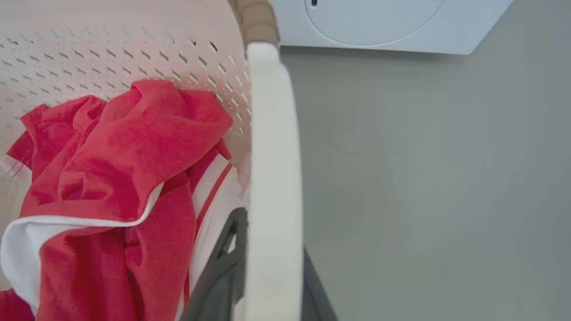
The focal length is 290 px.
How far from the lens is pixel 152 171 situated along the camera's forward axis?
12.1cm

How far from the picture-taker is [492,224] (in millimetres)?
215

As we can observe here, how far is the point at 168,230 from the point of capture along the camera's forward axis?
13.1 cm

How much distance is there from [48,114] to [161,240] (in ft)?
0.468

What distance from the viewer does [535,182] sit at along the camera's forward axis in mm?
217

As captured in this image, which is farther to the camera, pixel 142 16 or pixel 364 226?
pixel 364 226

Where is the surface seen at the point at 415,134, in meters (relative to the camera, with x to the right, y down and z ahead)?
(0.100, -0.020, 0.234)

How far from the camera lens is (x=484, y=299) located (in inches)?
8.08

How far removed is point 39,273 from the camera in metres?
0.110

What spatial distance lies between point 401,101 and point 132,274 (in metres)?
0.224

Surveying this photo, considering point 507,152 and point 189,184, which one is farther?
point 507,152

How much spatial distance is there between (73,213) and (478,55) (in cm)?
29.4

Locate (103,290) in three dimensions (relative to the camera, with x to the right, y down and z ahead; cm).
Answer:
(-8.3, 6.0, 12.1)

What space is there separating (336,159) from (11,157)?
0.263m

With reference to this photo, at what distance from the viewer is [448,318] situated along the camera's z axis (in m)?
0.205

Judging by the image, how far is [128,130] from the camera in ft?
0.402

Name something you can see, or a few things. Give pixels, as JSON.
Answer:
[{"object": "washing machine", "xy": [376, 2]}]
